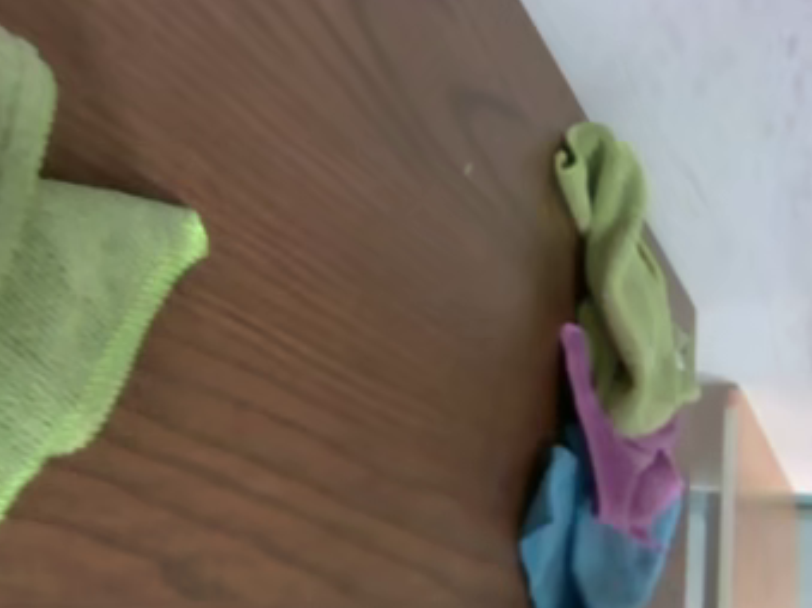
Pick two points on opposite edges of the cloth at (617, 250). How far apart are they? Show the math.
Physical span ≈ 21.8 cm
Edge pixels: (588, 122), (657, 428)
Span in the image = √((657 - 588)² + (428 - 122)²) = 314 px
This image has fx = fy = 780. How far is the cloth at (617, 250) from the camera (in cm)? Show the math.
Depth = focal length · physical span / span in the image = 780 · 21.8 / 314 = 54.2 cm
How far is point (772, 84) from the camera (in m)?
0.536
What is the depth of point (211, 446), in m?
0.244
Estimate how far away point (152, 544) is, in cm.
22.3
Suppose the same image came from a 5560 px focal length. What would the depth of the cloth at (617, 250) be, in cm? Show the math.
Depth = focal length · physical span / span in the image = 5560 · 21.8 / 314 = 386.0 cm
